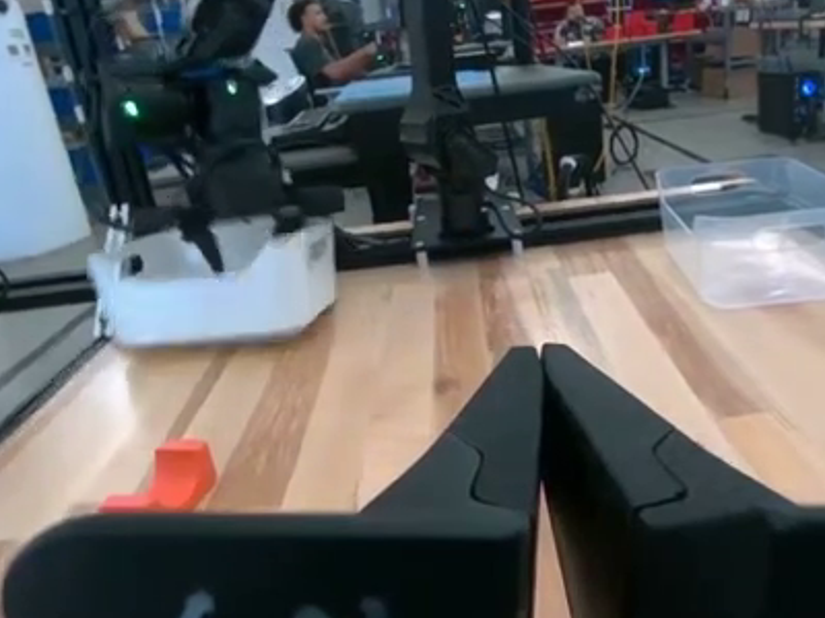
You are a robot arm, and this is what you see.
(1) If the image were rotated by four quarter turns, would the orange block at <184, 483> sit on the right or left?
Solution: left
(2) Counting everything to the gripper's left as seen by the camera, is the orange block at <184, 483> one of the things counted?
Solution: yes
